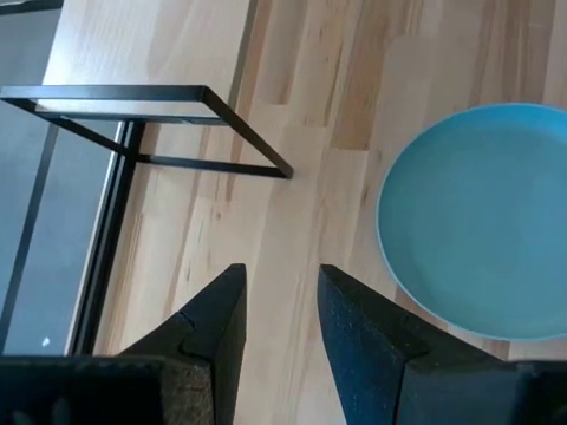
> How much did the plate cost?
Can't tell from the photo.
> side-to-side offset of the pale blue-green plate located at <510, 224> from fingertips
Answer in a sentence.
The left-right offset of the pale blue-green plate located at <510, 224> with respect to the end effector is 7.9 in to the right.
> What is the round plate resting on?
The plate is resting on a wooden surface.
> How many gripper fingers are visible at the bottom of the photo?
Two gripper fingers.
